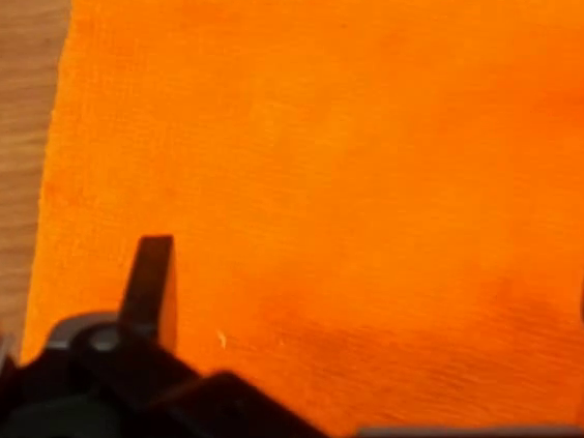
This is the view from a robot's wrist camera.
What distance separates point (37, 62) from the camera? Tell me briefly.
Roughly 22.1cm from the viewpoint.
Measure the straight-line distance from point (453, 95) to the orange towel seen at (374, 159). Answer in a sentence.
It comes to 2.7cm.
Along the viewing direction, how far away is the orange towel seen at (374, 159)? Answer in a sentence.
I'd estimate 20.7cm.
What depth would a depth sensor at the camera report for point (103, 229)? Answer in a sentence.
Point (103, 229) sits about 22.4cm away.
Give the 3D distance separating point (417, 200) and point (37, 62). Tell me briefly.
Estimated: 11.8cm.
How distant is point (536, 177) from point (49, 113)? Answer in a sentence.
That's roughly 13.9cm.
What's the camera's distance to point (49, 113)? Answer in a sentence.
That's 22.3cm.
